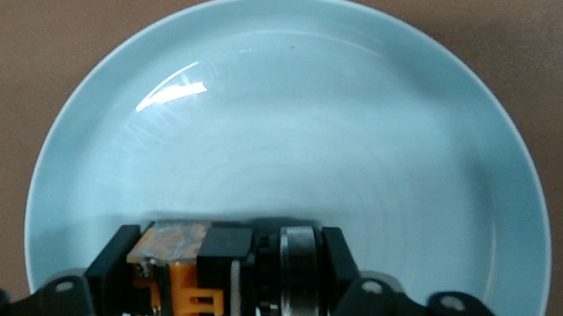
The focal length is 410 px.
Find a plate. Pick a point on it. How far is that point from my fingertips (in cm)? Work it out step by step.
Where the fingertips would meet: at (230, 257), depth ~ 16.4 cm
Plate: at (297, 105), depth ~ 14.9 cm
Ahead = object depth - fingertip depth = 14.9 - 16.4 = -1.5 cm
Right of the fingertips ~ 2.6 cm
Down from the fingertips ~ -6.2 cm
Straight-line distance = sqrt(ahead**2 + right**2 + down**2) = sqrt((-1.5)**2 + 2.6**2 + (-6.2)**2) = 6.9 cm
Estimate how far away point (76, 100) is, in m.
0.144
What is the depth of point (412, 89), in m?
0.144
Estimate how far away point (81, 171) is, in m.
0.154
